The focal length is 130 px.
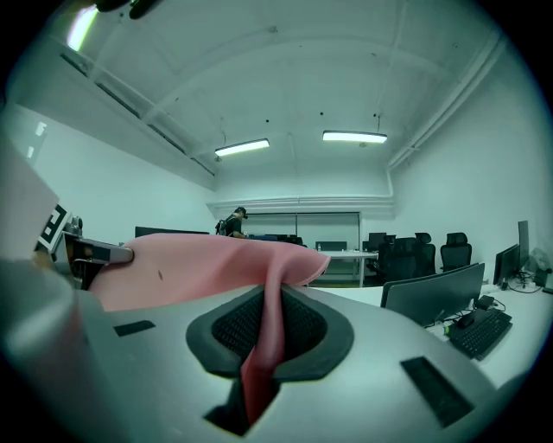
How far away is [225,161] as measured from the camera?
370.1cm

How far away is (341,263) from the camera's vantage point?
3170 mm

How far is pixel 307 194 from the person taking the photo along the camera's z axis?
3416mm

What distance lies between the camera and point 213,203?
364.4 centimetres

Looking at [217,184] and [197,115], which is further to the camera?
[217,184]

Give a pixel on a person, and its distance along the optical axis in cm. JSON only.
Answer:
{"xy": [232, 222], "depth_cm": 234.4}

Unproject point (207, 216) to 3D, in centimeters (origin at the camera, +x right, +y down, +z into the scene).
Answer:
(-206.3, -7.7, 375.9)

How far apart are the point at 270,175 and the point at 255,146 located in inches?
56.22

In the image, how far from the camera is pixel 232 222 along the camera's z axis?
2344 mm

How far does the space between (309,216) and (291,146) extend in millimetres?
1908

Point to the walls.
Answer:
(130, 187)

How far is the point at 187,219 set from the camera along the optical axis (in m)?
2.992

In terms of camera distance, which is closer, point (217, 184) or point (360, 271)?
point (360, 271)

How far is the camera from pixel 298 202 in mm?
3328

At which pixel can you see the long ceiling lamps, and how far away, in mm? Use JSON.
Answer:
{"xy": [354, 137], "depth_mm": 1833}

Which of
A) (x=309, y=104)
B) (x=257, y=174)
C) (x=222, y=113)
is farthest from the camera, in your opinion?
(x=257, y=174)

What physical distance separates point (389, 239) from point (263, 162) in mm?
3740

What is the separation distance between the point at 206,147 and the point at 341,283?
4834 millimetres

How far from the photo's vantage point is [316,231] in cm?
355.6

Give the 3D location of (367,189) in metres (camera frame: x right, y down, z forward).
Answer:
(2.445, -0.776, 3.008)
